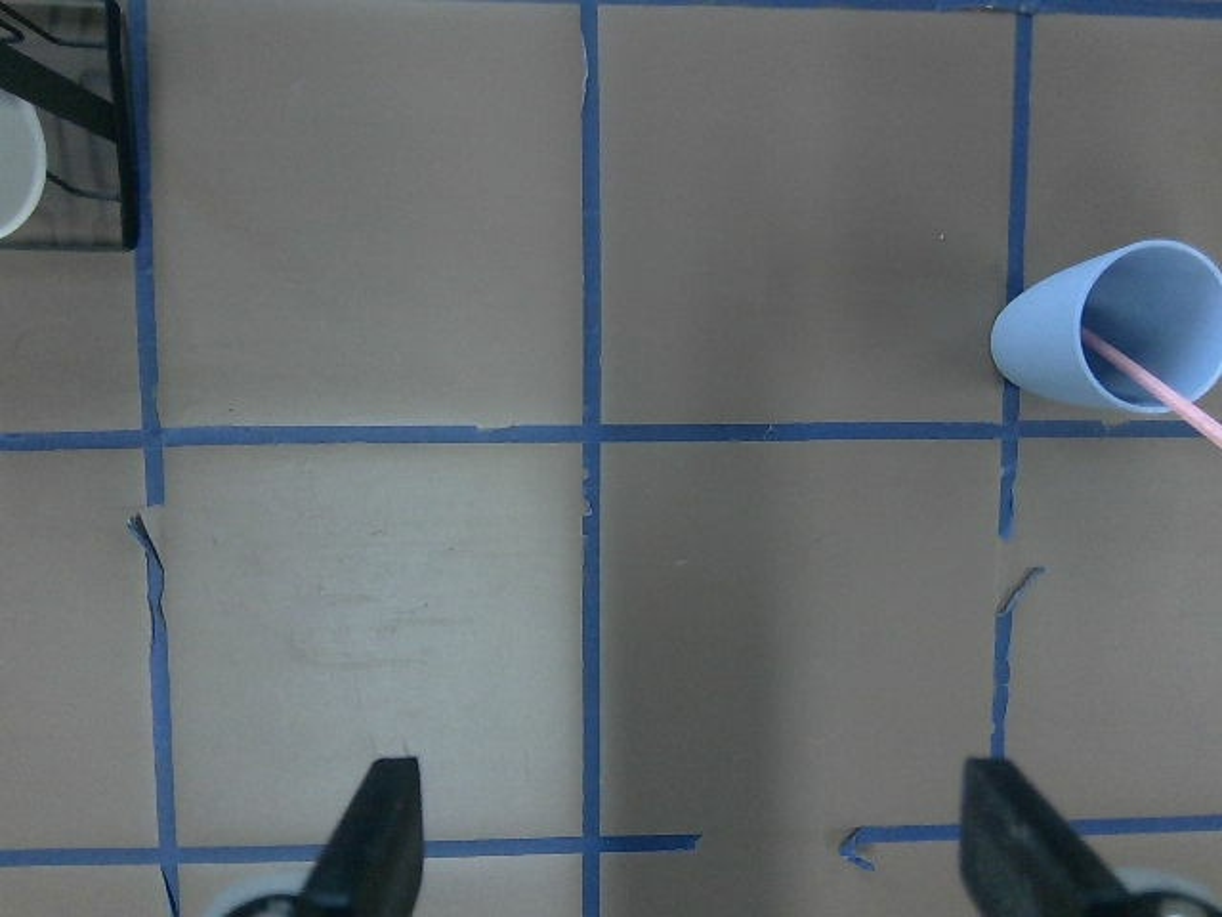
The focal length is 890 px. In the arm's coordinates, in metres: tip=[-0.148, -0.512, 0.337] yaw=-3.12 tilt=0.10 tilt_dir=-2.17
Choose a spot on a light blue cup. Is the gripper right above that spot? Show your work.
Light blue cup: at (1148, 297)
Going straight down, the gripper lands at: (607, 546)
Gap right in the image ≈ 0.276 m
Gap up in the image ≈ 0.128 m
Image right, in the arm's axes = (cos(yaw), sin(yaw)) = (cos(-3.12), sin(-3.12)) = (-1.000, -0.022)
Image up, in the arm's axes = (-sin(yaw), cos(yaw)) = (0.022, -1.000)
Move = gap right * image right + gap up * image up = 0.276 * (-1.000, -0.022) + 0.128 * (0.022, -1.000) = (-0.273, -0.134) m
Goal = tip + move = (-0.148, -0.512) + (-0.273, -0.134) = (-0.421, -0.646) m
Length of the move = sqrt((-0.273)^2 + (-0.134)^2) = 0.304 m
Lined up (within 0.02 m)? 0.304 >= 0.02, so no
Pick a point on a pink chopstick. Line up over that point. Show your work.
Pink chopstick: at (1127, 363)
Going straight down, the gripper lands at: (607, 546)
Gap right in the image ≈ 0.257 m
Gap up in the image ≈ 0.093 m
Image right, in the arm's axes = (cos(yaw), sin(yaw)) = (cos(-3.12), sin(-3.12)) = (-1.000, -0.022)
Image up, in the arm's axes = (-sin(yaw), cos(yaw)) = (0.022, -1.000)
Move = gap right * image right + gap up * image up = 0.257 * (-1.000, -0.022) + 0.093 * (0.022, -1.000) = (-0.255, -0.099) m
Goal = tip + move = (-0.148, -0.512) + (-0.255, -0.099) = (-0.403, -0.611) m
Length of the move = sqrt((-0.255)^2 + (-0.099)^2) = 0.274 m
Lined up to begin with (within 0.02 m)? 0.274 >= 0.02, so no
